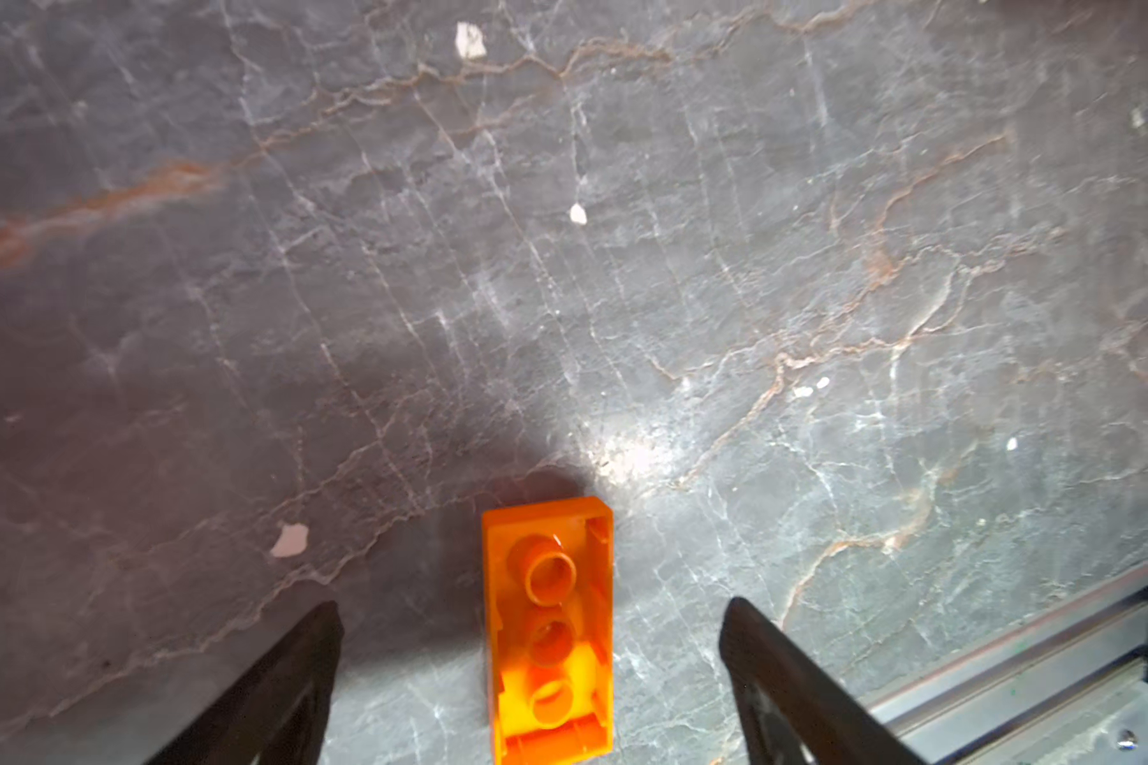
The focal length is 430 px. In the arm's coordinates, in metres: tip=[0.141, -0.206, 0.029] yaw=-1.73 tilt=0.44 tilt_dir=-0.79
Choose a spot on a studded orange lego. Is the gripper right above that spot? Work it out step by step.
Studded orange lego: at (546, 543)
Going straight down, the gripper lands at: (513, 594)
Error right in the image ≈ 0.008 m
Error up in the image ≈ 0.011 m
Image right, in the arm's axes = (cos(yaw), sin(yaw)) = (cos(-1.73), sin(-1.73)) = (-0.159, -0.987)
Image up, in the arm's axes = (-sin(yaw), cos(yaw)) = (0.987, -0.159)
Move = error right × image right + error up × image up = 0.008 × (-0.159, -0.987) + 0.011 × (0.987, -0.159) = (0.010, -0.010) m
New position = tip + move = (0.141, -0.206) + (0.010, -0.010) = (0.151, -0.216) m
Distance to move = √(0.010² + (-0.010)²) = 0.014 m
Lined up (within 0.02 m)? 0.014 < 0.02, so yes
